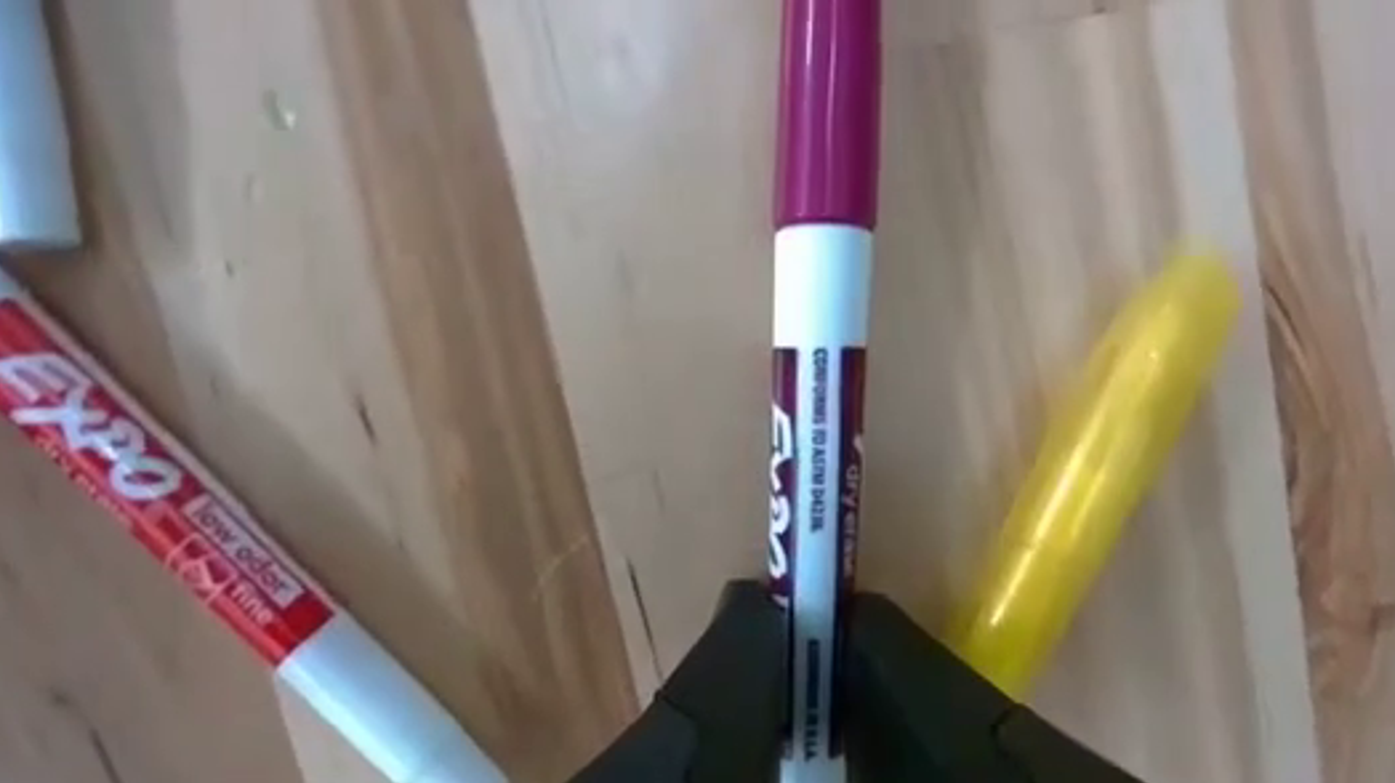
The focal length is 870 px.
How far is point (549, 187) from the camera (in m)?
0.10
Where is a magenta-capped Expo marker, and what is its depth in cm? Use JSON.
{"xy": [821, 294], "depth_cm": 9.0}
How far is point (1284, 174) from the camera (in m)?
0.10
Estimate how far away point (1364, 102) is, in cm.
10.4
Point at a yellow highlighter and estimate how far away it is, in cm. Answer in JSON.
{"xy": [1090, 478], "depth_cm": 10.3}
